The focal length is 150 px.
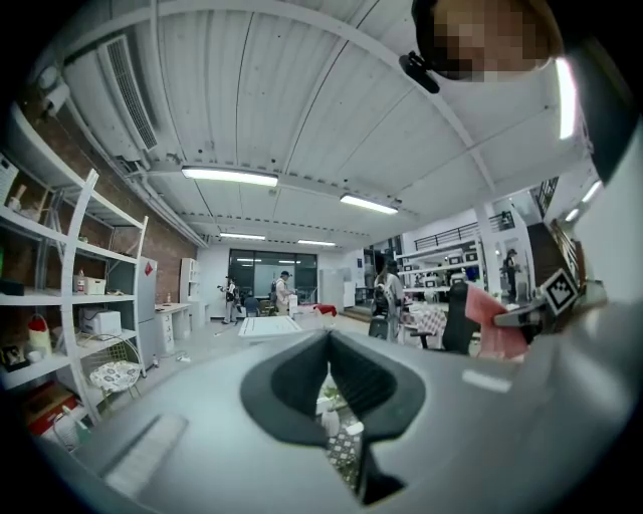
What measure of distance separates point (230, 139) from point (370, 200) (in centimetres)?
215.1

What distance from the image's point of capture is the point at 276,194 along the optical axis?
2645 millimetres

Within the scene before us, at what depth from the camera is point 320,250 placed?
5661 mm

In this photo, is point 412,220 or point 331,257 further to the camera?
point 331,257

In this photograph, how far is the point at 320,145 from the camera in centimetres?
163.9

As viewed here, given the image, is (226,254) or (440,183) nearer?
(440,183)

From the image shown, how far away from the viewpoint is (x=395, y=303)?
5.902 feet

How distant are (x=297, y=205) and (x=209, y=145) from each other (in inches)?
77.57

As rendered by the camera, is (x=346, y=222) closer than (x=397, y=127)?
No

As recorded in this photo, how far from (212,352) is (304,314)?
10.798 feet

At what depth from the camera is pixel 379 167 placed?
79.56 inches

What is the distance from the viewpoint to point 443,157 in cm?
163.3

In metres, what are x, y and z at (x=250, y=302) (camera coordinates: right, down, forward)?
(-2.392, 1.482, 4.412)

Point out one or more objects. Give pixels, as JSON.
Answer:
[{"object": "pink cloth", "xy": [488, 325]}]

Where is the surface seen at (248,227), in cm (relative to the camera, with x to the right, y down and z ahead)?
(-203.1, -76.2, 369.0)

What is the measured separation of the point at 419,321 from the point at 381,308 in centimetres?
51.8

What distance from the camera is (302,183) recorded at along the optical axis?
220.4 centimetres

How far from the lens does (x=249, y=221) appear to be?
143.46 inches
